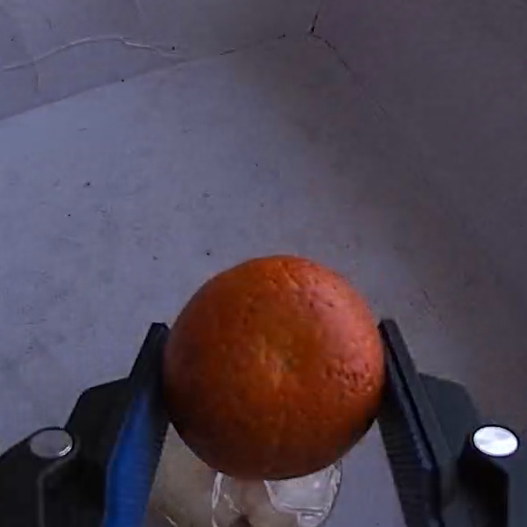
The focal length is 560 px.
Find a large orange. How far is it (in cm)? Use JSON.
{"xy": [275, 350], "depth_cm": 9.2}
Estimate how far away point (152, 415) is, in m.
0.094
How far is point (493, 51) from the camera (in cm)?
22.2
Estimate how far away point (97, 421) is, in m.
0.084
